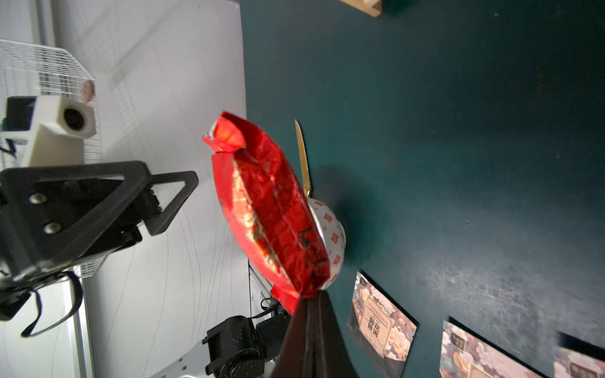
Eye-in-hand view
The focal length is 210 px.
- depth at the packet near (272, 212) (mm): 78
- pixel (211, 85) vs pixel (469, 80) closest: pixel (469, 80)
- pixel (66, 203) depth (mm): 152
- depth to pixel (426, 75) (mm): 180
- distance from pixel (211, 85) to the packet near (272, 212) (mm): 632
- closer one (pixel (244, 314), pixel (437, 197)): pixel (437, 197)
- sensor-to-pixel (335, 344) distance (mm): 65
